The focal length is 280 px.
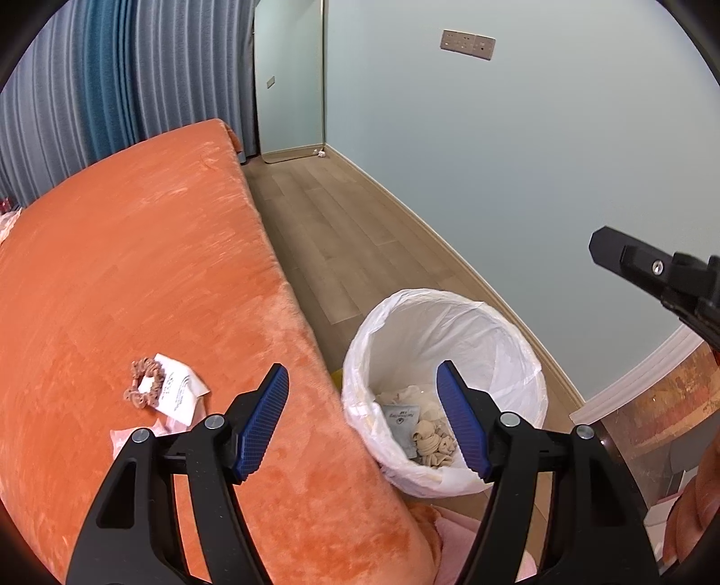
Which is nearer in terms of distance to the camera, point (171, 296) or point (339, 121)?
point (171, 296)

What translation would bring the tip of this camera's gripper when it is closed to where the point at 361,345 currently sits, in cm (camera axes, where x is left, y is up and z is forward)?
(0.0, -2.3, 16.8)

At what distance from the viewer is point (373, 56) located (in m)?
1.07

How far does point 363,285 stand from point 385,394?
0.66 metres

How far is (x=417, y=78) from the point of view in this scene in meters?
0.93

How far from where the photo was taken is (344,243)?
4.046 ft

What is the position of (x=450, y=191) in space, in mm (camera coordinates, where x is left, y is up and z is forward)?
(-372, 421, 1061)

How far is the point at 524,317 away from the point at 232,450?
108.9cm

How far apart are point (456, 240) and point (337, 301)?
1.890 feet

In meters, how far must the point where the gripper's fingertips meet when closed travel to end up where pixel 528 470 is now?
0.09

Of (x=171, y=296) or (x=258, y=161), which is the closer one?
(x=171, y=296)

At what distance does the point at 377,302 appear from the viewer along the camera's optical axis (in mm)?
1025

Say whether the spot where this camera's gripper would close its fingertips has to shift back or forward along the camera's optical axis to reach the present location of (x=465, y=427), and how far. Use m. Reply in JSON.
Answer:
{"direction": "back", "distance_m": 0.050}

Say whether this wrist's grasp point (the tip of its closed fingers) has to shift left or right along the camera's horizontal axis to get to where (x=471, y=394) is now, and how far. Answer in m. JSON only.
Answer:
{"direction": "right", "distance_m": 0.039}

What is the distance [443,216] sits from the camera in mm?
1150

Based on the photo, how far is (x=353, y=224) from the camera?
52.41 inches

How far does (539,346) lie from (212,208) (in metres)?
1.12

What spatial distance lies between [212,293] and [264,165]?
5.581 ft

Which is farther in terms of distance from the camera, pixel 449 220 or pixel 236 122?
pixel 236 122

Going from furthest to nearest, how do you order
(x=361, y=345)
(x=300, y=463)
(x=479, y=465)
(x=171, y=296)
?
(x=171, y=296) → (x=361, y=345) → (x=300, y=463) → (x=479, y=465)

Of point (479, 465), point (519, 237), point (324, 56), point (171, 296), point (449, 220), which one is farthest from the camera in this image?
point (324, 56)

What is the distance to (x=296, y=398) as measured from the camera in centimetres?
28.8

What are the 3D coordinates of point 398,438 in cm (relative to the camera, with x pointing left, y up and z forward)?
(-5.8, -22.5, 38.1)

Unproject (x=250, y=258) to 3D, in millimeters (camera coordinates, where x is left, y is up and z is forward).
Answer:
(181, 57, 430)

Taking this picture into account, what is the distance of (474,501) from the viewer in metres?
0.58

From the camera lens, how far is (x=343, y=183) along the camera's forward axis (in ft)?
5.28

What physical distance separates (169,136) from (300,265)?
92.0cm
